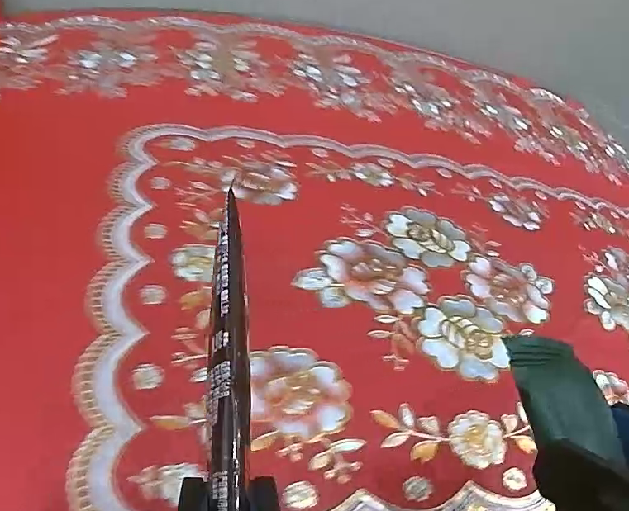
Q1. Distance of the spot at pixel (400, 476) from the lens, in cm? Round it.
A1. It's roughly 19 cm from the lens.

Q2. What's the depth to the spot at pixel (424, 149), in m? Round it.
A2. Roughly 0.41 m from the viewpoint.

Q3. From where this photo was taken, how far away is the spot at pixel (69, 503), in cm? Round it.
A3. Its depth is about 15 cm.

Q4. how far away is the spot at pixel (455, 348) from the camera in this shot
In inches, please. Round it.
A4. 10 in.

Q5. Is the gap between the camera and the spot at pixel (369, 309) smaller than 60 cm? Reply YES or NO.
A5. YES

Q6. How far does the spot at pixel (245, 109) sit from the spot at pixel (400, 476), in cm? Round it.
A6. Around 29 cm, point to point.

